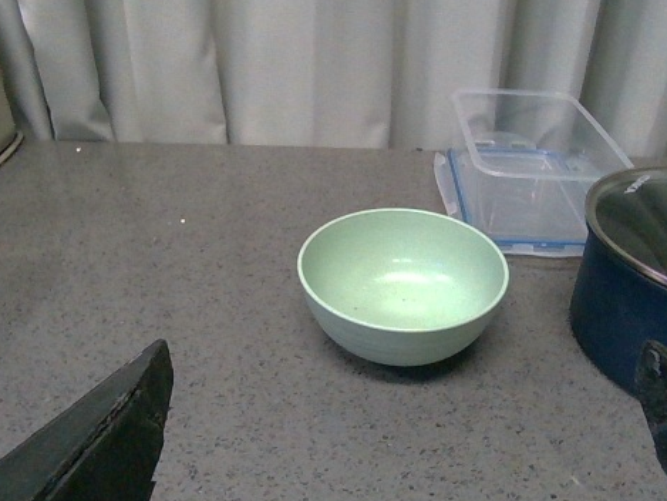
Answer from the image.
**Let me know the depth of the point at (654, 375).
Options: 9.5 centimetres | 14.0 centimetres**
9.5 centimetres

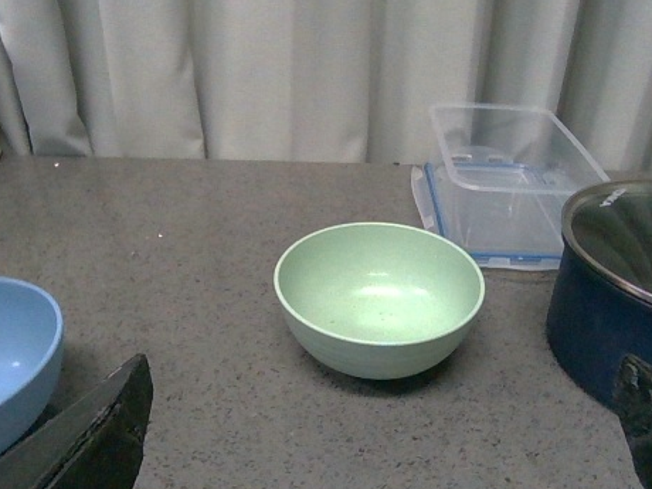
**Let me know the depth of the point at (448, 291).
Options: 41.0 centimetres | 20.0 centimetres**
41.0 centimetres

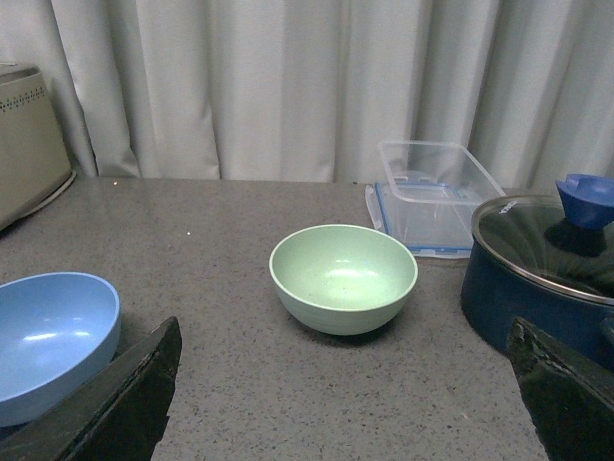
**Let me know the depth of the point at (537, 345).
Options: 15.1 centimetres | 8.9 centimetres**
8.9 centimetres

